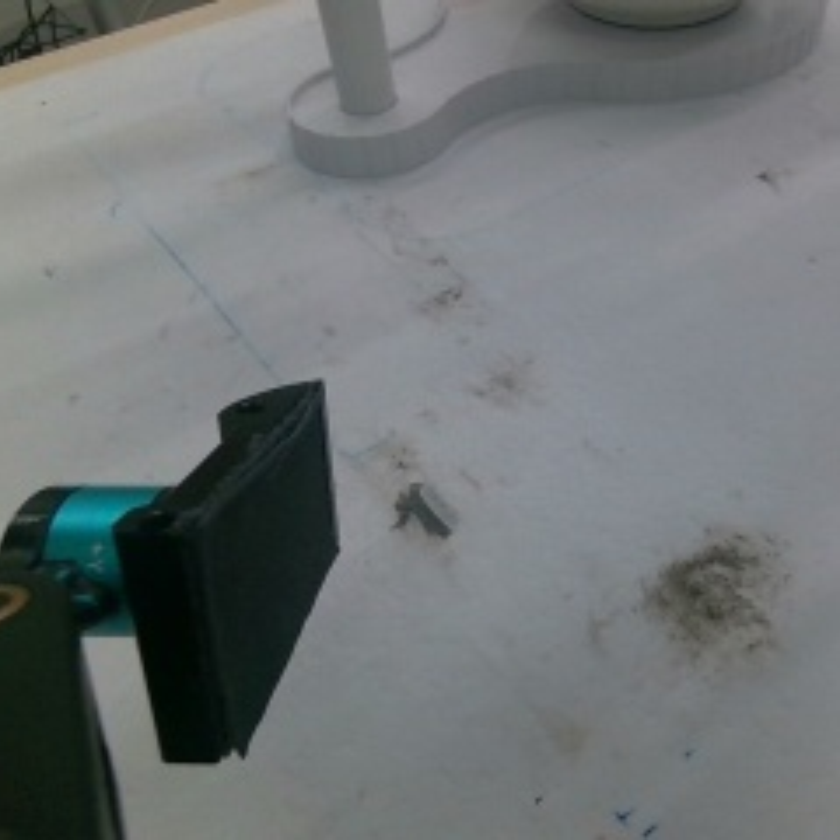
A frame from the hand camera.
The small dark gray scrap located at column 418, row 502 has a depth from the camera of 17.5 cm.
